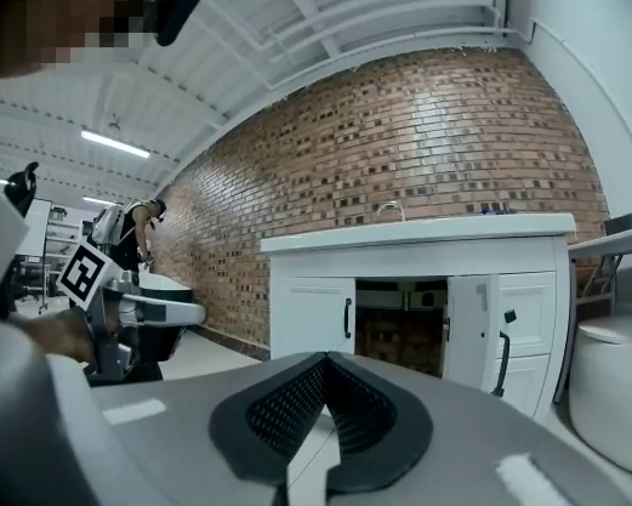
Straight-line distance, the spot at <172, 174> to the open door located at <477, 333>?
(a) 6801 millimetres
(b) 2234 millimetres
(c) 3238 millimetres
(d) 4693 millimetres
d
Estimate how far from the lens the open door located at <477, 333> is.
(a) 341 millimetres
(b) 707 millimetres
a
Estimate the camera's range to the spot at <416, 274>.
(a) 311 millimetres
(b) 451 millimetres
b
What is the distance between the camera and the spot at <306, 174>?
(a) 612 millimetres
(b) 1282 millimetres
(c) 292 millimetres
(d) 140 millimetres
b
What's the distance between the spot at <416, 274> and the spot at <272, 177>?
(a) 1377 millimetres
(b) 648 millimetres
a
